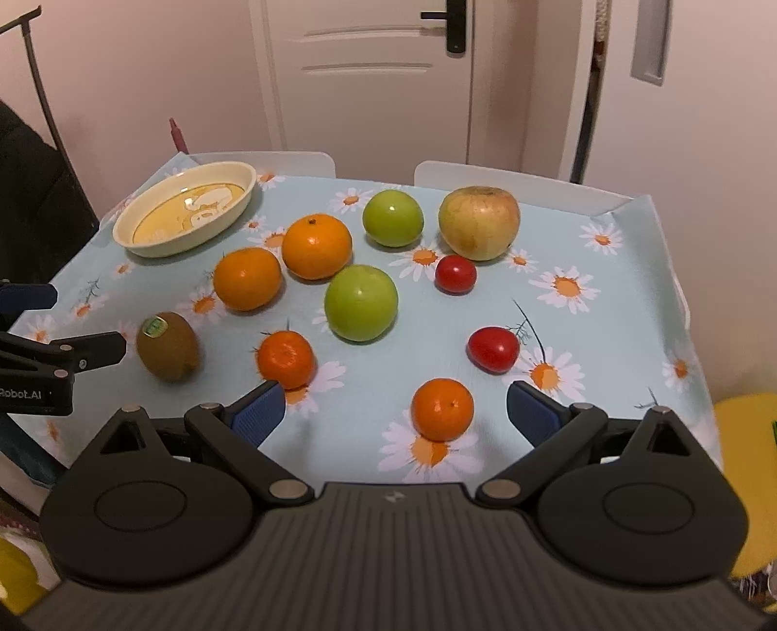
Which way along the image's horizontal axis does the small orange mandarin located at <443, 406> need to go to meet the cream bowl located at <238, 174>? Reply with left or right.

left

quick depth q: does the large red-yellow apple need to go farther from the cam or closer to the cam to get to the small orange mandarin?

closer

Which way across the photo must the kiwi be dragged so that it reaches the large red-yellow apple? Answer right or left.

right

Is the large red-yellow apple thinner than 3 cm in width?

no

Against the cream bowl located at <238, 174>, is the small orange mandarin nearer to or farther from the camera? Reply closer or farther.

closer

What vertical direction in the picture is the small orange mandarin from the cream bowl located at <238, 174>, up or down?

down

